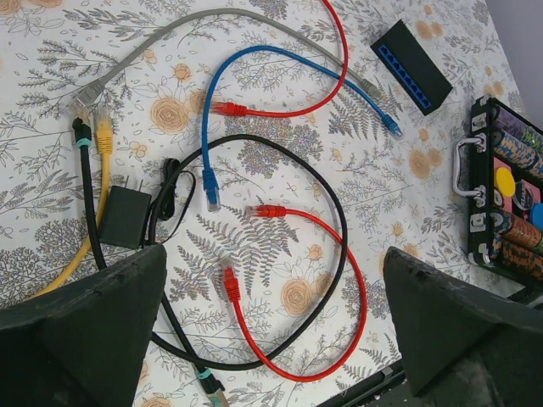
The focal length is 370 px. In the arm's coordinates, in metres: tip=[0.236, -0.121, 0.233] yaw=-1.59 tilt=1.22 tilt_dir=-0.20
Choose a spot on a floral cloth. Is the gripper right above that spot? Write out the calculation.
Floral cloth: at (26, 48)
Going straight down, the gripper lands at: (164, 289)
Gap right in the image ~ -0.147 m
Gap up in the image ~ 0.210 m
Image right, in the arm's axes = (cos(yaw), sin(yaw)) = (cos(-1.59), sin(-1.59)) = (-0.019, -1.000)
Image up, in the arm's axes = (-sin(yaw), cos(yaw)) = (1.000, -0.019)
Move = gap right * image right + gap up * image up = -0.147 * (-0.019, -1.000) + 0.210 * (1.000, -0.019) = (0.213, 0.143) m
Target = tip + move = (0.236, -0.121) + (0.213, 0.143) = (0.449, 0.022) m
Distance to move = sqrt(0.213**2 + 0.143**2) = 0.257 m
Lined up (within 0.02 m)? 0.257 >= 0.02, so no
